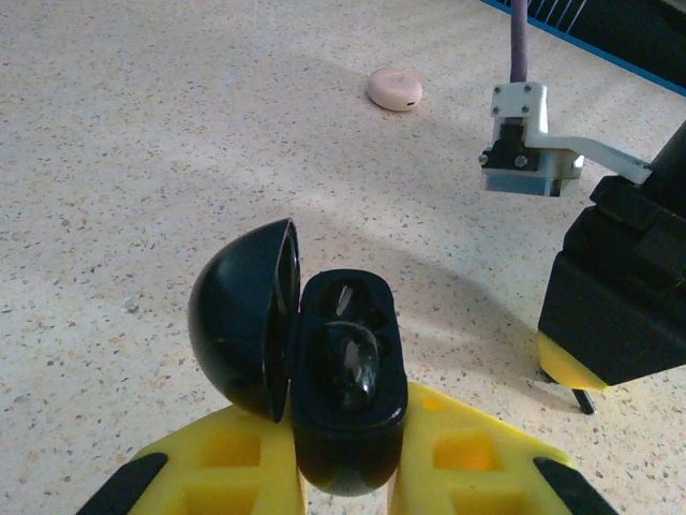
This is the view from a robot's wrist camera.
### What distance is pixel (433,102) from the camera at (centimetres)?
approx. 39.6 cm

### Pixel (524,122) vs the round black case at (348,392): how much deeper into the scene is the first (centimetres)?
approx. 13.2 cm

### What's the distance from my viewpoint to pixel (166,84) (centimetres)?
approx. 33.8 cm

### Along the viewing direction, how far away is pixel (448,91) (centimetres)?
approx. 41.4 cm

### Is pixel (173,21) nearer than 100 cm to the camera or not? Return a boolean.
true

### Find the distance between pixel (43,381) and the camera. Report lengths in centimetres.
approx. 17.8 cm

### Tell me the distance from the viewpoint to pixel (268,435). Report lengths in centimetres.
approx. 6.7 cm

